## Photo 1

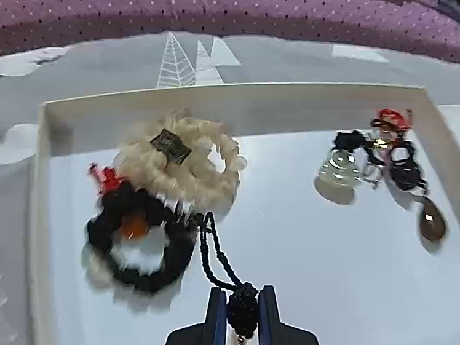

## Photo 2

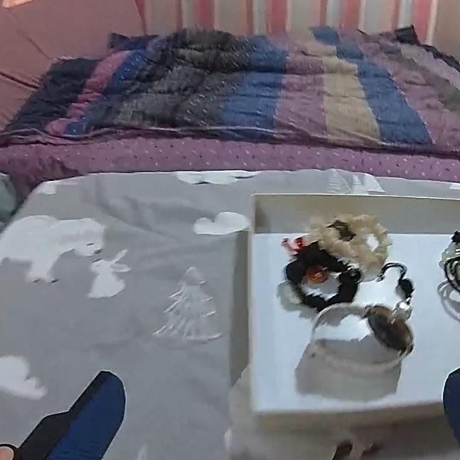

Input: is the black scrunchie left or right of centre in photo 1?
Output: left
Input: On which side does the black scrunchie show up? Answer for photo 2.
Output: right
